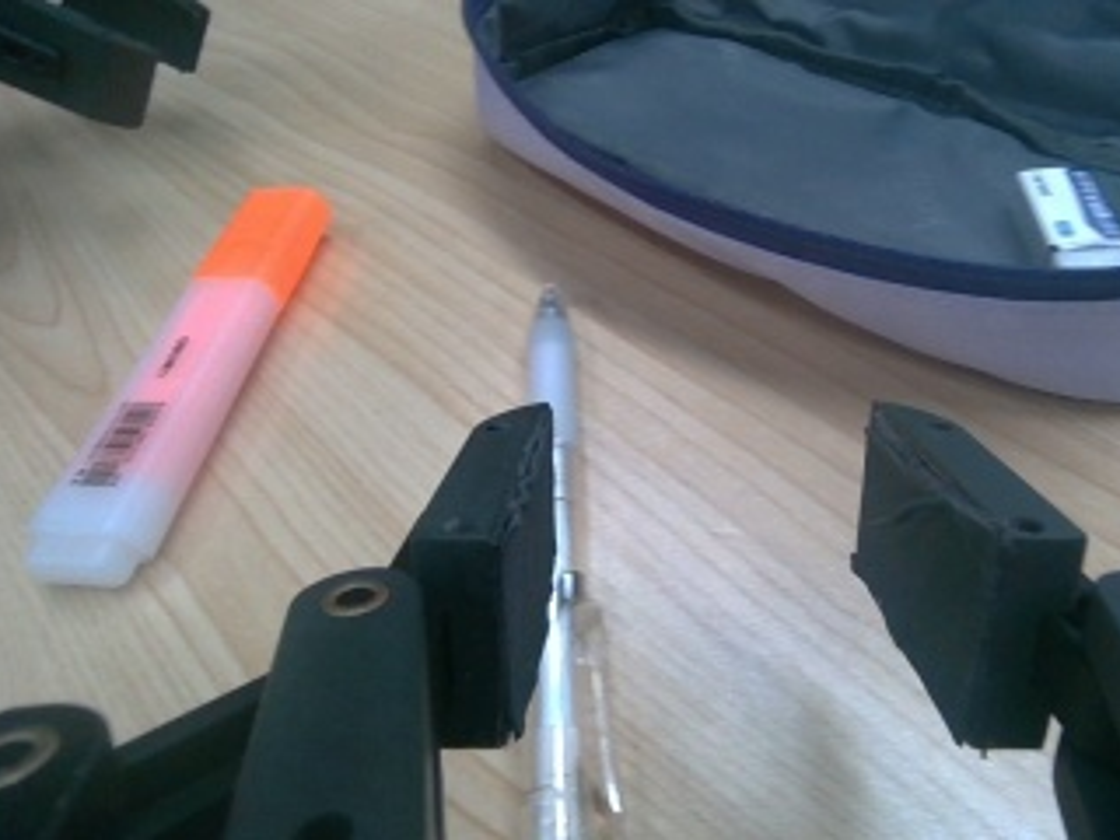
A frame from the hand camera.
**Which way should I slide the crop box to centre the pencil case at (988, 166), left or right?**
right

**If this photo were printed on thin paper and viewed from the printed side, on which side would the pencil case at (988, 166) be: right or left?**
right

